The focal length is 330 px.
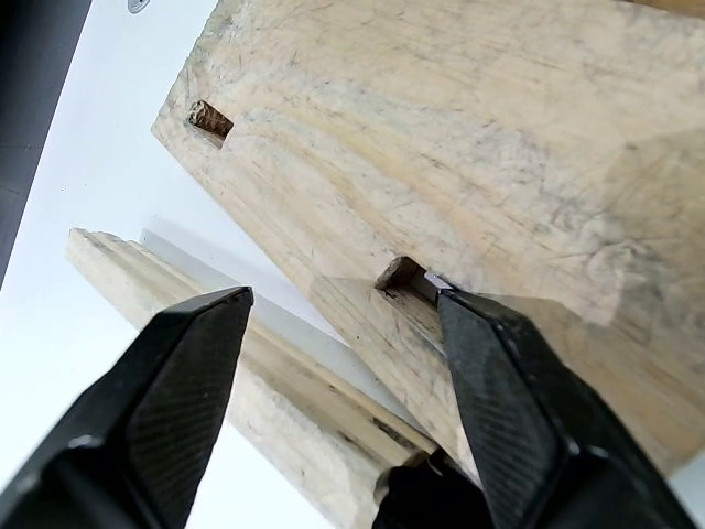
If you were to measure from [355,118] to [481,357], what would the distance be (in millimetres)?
90

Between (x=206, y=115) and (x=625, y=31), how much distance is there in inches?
5.89

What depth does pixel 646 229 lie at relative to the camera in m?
0.075

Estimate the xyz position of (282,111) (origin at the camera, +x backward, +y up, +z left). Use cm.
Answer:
(-13.2, 6.8, 2.8)

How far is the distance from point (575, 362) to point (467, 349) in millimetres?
28

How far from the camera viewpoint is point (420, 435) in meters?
0.103

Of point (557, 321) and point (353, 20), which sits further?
point (353, 20)

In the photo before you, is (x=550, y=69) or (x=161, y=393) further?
(x=550, y=69)

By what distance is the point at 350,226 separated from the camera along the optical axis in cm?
11.1

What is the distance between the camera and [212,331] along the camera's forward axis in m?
0.077

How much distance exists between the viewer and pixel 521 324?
67mm

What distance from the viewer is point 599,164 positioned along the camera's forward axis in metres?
0.081

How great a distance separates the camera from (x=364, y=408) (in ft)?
0.369

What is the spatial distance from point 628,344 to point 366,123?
0.096m

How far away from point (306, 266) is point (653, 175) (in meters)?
0.097

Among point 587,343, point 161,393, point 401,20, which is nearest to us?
point 161,393

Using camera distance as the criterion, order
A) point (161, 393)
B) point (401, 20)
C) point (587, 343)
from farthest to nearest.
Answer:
point (401, 20) > point (587, 343) > point (161, 393)

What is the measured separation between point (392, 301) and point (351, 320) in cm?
1.5

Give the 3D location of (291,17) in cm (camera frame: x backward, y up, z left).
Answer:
(-13.4, 10.7, 2.5)

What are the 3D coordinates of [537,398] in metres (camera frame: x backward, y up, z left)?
(-0.055, -0.019, -0.030)

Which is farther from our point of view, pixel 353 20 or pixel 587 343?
pixel 353 20

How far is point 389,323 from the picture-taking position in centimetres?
10.2

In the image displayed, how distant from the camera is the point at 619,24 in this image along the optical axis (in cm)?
8.2
